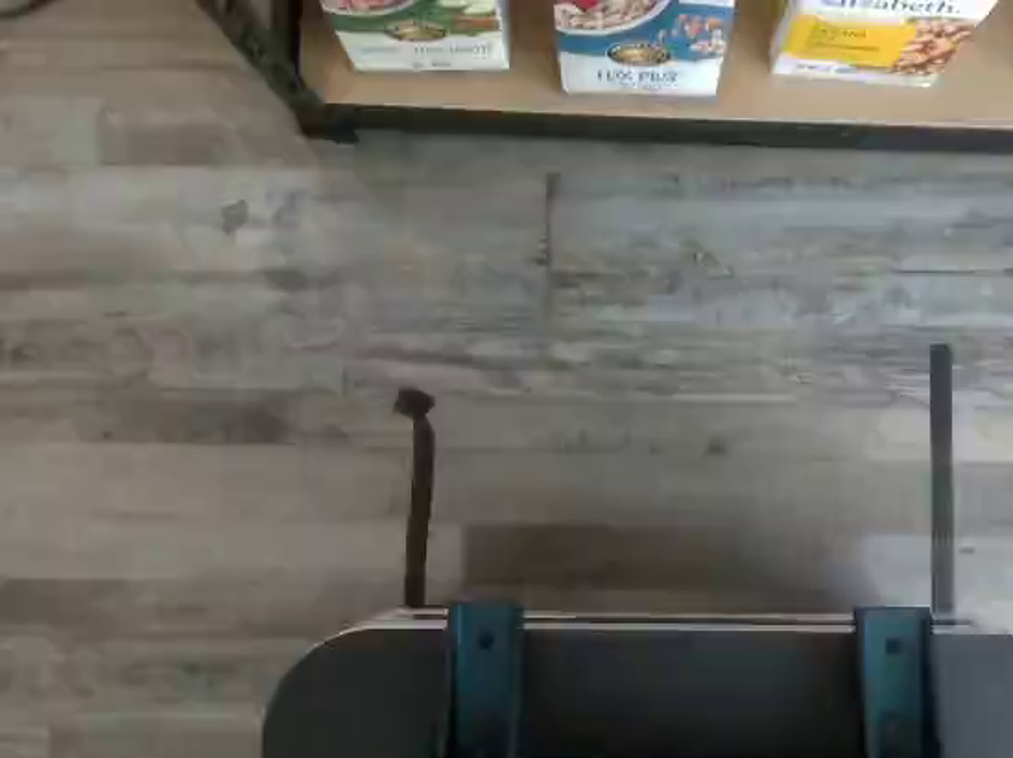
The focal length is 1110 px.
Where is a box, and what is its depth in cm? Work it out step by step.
Pixel: (643, 47)
Edge pixels: (558, 48), (727, 48)
Apparent span = 727 - 558 = 169 px
True span ~ 12.5 cm
Depth = focal length * true span / apparent span = 1110 * 12.5 / 169 = 82.1 cm
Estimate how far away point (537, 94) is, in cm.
91.5
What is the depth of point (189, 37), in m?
1.00
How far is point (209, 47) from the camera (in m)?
1.00
